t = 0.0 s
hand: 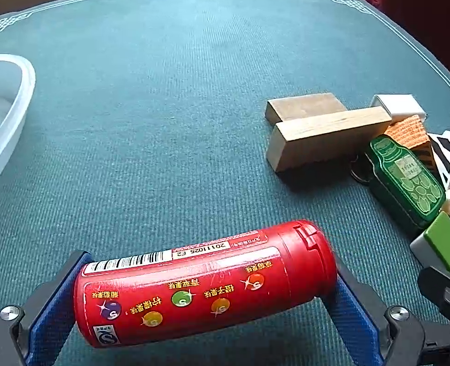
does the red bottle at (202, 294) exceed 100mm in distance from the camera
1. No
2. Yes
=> 1. No
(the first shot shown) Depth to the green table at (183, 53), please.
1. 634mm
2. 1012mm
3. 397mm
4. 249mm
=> 4. 249mm
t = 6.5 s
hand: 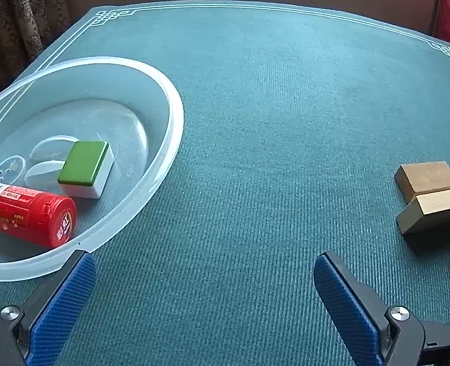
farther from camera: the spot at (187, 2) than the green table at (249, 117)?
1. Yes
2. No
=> 1. Yes
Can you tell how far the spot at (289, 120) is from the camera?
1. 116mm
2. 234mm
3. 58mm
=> 2. 234mm
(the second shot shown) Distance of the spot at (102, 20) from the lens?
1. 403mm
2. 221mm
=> 1. 403mm
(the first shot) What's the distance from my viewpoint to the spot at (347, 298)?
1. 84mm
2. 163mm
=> 1. 84mm
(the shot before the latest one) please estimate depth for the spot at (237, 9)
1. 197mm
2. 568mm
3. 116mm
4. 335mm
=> 4. 335mm
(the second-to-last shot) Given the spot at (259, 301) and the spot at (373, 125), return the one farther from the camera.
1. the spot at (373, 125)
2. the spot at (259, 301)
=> 1. the spot at (373, 125)
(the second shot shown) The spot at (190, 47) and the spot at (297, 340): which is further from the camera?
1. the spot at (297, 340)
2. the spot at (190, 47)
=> 2. the spot at (190, 47)
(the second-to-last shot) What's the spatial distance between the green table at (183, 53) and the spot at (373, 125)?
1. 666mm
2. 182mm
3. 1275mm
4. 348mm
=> 2. 182mm
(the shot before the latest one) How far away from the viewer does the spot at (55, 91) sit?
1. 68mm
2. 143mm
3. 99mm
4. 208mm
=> 4. 208mm
